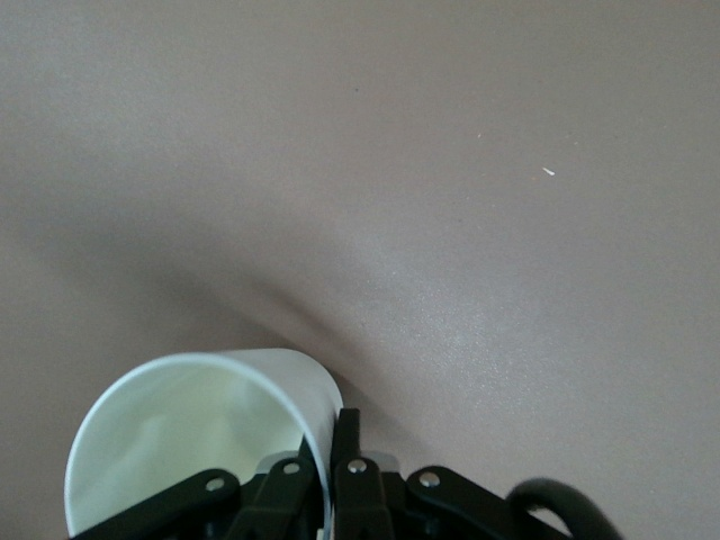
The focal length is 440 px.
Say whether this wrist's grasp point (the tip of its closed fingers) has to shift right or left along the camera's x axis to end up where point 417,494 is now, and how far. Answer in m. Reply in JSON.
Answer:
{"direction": "right", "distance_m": 0.024}

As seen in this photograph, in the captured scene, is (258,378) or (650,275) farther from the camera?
(650,275)

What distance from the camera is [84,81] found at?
0.683ft

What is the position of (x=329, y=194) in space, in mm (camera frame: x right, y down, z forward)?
(-16, -37, 209)

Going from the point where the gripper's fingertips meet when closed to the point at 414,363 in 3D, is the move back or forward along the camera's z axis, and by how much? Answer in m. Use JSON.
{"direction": "forward", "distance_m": 0.043}

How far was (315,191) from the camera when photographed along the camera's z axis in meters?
0.209

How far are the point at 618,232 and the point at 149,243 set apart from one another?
0.228 metres

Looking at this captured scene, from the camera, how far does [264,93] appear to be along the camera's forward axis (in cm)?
21.1

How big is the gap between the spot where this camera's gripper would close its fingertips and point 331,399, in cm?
1.7

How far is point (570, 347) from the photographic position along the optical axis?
21.0cm

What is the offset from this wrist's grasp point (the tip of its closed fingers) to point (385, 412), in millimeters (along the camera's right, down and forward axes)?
(21, 6, 41)

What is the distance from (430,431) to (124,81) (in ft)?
0.732

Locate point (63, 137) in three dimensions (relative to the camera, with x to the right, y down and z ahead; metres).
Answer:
(-0.143, -0.064, 0.206)

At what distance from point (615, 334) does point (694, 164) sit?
9.5 cm

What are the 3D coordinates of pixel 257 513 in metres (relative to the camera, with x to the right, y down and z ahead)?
(-0.022, 0.051, 0.091)

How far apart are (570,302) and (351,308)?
0.107m

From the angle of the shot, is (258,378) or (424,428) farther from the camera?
(424,428)

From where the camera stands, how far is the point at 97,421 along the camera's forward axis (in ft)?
0.439

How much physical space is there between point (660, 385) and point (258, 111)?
237mm

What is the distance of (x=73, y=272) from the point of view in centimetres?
20.3

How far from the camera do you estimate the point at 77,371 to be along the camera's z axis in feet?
0.658

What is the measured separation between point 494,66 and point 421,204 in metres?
0.079

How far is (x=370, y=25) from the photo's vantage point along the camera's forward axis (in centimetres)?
21.5

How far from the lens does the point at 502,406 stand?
207mm
